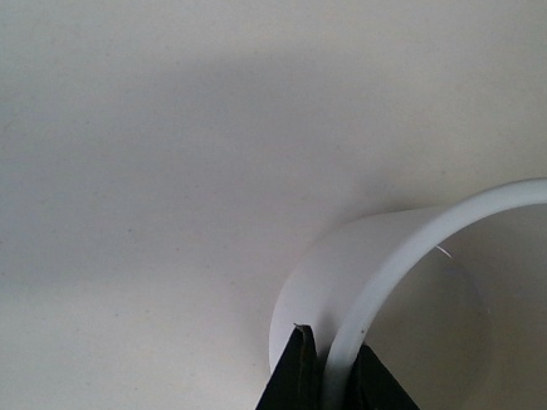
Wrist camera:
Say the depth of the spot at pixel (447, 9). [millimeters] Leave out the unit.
203
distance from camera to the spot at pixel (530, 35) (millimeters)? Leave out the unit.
209
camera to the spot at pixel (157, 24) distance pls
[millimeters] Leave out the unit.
181
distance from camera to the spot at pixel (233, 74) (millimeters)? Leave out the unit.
183
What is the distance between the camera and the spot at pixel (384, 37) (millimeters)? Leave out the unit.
196
